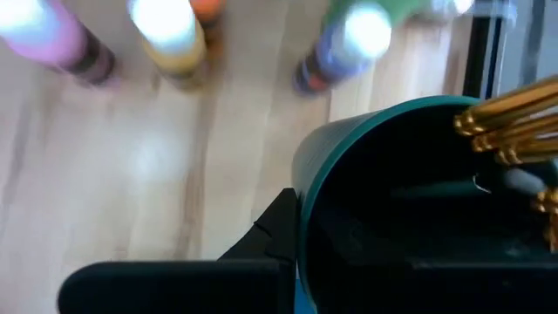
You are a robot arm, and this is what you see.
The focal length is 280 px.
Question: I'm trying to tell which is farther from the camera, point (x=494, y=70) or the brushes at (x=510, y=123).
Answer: point (x=494, y=70)

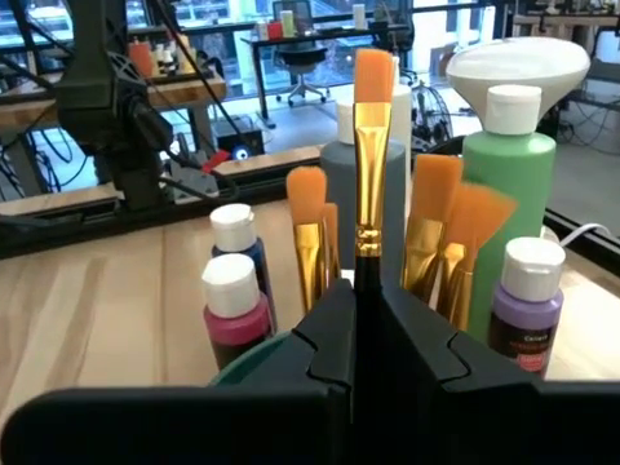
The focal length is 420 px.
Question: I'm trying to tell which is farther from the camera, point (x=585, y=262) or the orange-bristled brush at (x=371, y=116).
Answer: point (x=585, y=262)

